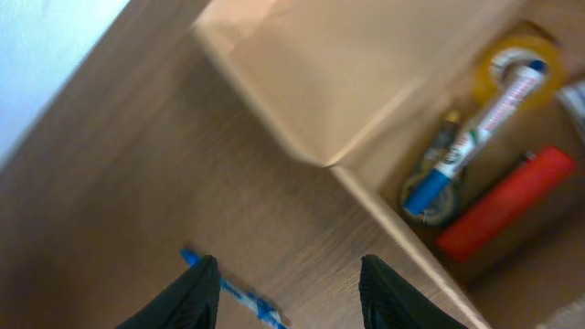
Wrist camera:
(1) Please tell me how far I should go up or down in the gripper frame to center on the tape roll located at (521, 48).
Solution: Move 2.1 in up.
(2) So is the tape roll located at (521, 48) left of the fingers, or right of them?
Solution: From what I can see, right.
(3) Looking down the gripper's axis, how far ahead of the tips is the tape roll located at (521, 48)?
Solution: I'd say 6.7 in.
